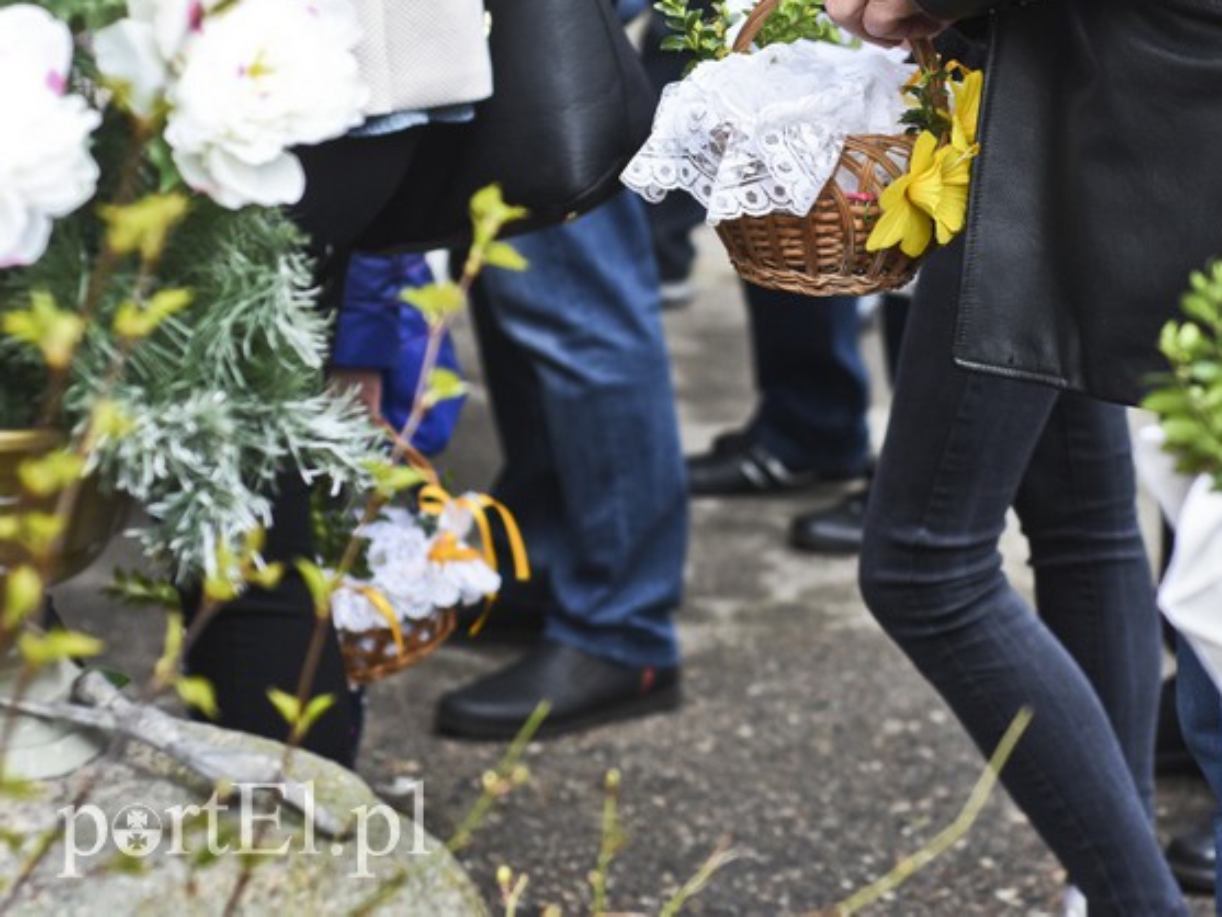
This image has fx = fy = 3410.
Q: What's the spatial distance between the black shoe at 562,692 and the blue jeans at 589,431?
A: 0.33 meters.
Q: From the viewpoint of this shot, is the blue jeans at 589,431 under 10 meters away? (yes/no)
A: Yes.
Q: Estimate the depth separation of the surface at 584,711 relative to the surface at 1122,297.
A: 1.54 meters.
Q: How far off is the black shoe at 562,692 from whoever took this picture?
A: 4.25 meters.
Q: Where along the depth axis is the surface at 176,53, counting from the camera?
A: 2.38 meters.
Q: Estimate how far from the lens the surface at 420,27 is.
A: 3.10 meters.
